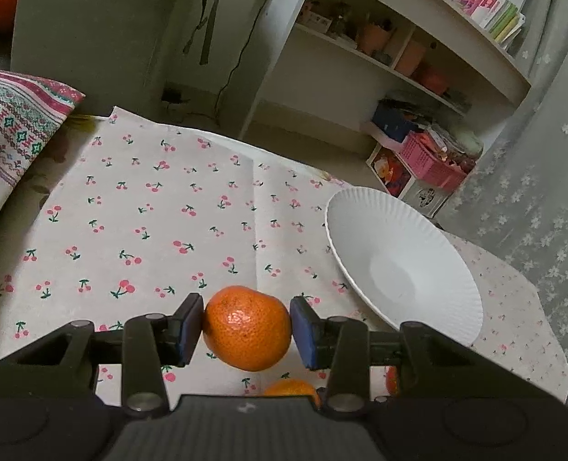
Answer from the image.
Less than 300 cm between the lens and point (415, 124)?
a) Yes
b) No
a) Yes

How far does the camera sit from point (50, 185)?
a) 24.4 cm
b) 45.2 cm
a) 24.4 cm

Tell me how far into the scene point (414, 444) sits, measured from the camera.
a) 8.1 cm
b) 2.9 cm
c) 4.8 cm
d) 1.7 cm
c) 4.8 cm

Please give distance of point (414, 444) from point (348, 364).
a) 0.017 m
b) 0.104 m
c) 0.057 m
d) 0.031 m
d) 0.031 m

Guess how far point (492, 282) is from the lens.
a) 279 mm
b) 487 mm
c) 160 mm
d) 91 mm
b) 487 mm

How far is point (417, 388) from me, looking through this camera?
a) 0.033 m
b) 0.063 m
b) 0.063 m

